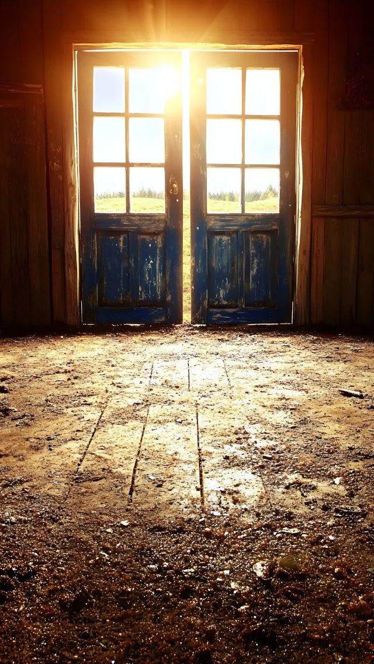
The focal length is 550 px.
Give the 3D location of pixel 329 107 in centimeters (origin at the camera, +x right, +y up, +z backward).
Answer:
(105, 165, -407)

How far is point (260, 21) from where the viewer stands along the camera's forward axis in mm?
3957

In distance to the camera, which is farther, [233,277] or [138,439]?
[233,277]

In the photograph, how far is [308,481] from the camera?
5.33 feet

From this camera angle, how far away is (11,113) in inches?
157

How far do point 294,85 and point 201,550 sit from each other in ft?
12.3

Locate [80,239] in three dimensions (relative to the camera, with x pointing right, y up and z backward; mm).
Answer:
(-811, 702, -4219)

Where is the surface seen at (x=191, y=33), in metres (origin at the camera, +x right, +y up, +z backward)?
(0.03, 2.13, -3.96)

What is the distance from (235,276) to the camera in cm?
432

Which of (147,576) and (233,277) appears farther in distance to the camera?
(233,277)

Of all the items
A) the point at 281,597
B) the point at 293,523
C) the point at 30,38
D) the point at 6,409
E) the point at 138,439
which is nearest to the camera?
the point at 281,597

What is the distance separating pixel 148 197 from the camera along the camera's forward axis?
4230 mm

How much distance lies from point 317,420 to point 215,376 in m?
0.79

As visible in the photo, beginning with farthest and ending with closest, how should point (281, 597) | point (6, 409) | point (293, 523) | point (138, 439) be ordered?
point (6, 409), point (138, 439), point (293, 523), point (281, 597)

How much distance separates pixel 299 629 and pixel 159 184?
3.63 m

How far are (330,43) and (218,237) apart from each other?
159cm

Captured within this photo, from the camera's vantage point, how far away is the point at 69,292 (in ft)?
13.7

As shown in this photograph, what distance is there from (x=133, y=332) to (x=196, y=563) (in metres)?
2.94

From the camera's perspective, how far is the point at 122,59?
4.03m

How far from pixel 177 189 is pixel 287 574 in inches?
134

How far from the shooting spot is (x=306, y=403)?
93.8 inches

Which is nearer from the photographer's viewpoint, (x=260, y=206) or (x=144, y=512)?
(x=144, y=512)

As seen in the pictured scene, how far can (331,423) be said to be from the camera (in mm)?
2133
